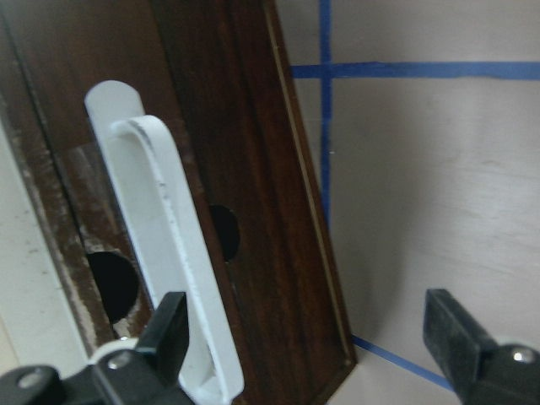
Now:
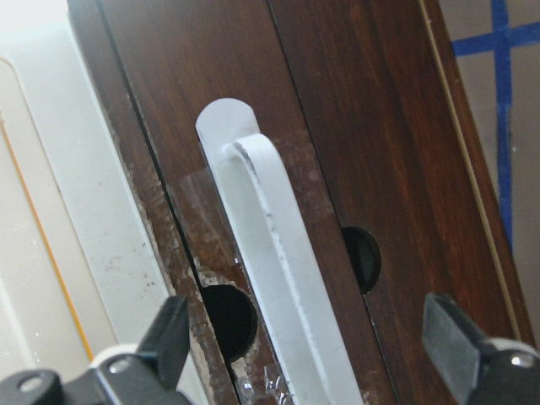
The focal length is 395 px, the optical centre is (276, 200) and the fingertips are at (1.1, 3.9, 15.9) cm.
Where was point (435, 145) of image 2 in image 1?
[279, 144]
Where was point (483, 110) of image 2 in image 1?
[312, 122]
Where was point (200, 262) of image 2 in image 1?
[86, 230]
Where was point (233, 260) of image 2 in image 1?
[118, 229]
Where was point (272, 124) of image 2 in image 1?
[155, 110]
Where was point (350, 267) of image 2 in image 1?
[216, 238]
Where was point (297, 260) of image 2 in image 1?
[185, 224]
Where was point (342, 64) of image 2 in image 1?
[211, 68]
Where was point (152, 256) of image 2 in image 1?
[36, 224]
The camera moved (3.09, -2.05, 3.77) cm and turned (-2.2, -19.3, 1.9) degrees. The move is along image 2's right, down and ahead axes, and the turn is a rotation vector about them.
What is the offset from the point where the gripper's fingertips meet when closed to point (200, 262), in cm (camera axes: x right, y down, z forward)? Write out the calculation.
Same point in image 1: (86, 230)
Lens distortion: small
Without the rotation = (86, 230) rotated by (2.2, 19.3, -1.9) degrees = (233, 216)
Parallax in y = 216 − 262 = -46 px
Pixels from centre = 216 − 200 = 16 px
Depth = (focal length × move down − pixels from centre × move ahead) ÷ parallax = (395 × (-2.05) − 16 × 3.77) ÷ (-46) = (-809.75 − 60.32) ÷ (-46) = -870.07 ÷ (-46) = 18.9 cm
Right of the camera = (x − centre x) × depth ÷ focal length = (200 − 276) × 18.9 ÷ 395 = -3.6 cm
Down from the camera = (y − centre y) × depth ÷ focal length = (262 − 200) × 18.9 ÷ 395 = 3.0 cm
From the fingertips = (right, down, depth) − fingertips = (-3.6, 3.0, 18.9) − (1.1, 3.9, 15.9) = (-4.7, -0.9, 3.0) cm
Between the fingers? no
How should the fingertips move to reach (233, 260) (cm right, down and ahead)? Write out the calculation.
Same point in image 1: (118, 229)
Lens distortion: small
Without the rotation = (118, 229) rotated by (2.2, 19.3, -1.9) degrees = (260, 215)
Parallax in y = 215 − 260 = -45 px
Pixels from centre = 215 − 200 = 15 px
Depth = (focal length × move down − pixels from centre × move ahead) ÷ parallax = (395 × (-2.05) − 15 × 3.77) ÷ (-45) = (-809.75 − 56.55) ÷ (-45) = -866.3 ÷ (-45) = 19.3 cm
Right of the camera = (x − centre x) × depth ÷ focal length = (233 − 276) × 19.3 ÷ 395 = -2.1 cm
Down from the camera = (y − centre y) × depth ÷ focal length = (260 − 200) × 19.3 ÷ 395 = 2.9 cm
From the fingertips = (right, down, depth) − fingertips = (-2.1, 2.9, 19.3) − (1.1, 3.9, 15.9) = (-3.2, -1.0, 3.4) cm
Between the fingers? no
